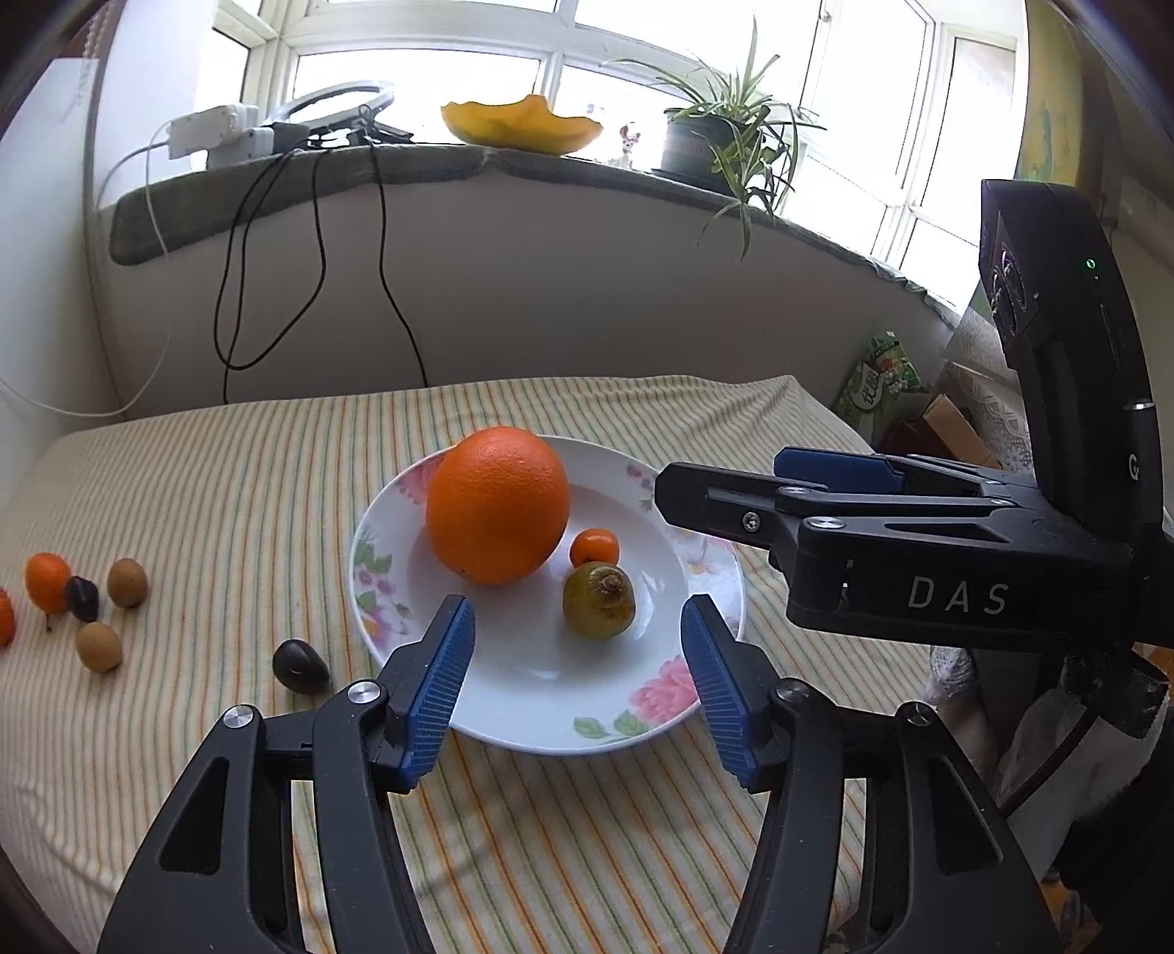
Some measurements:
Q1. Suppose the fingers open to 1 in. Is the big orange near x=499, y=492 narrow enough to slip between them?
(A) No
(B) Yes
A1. A

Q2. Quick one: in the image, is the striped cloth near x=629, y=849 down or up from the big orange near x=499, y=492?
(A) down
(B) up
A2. A

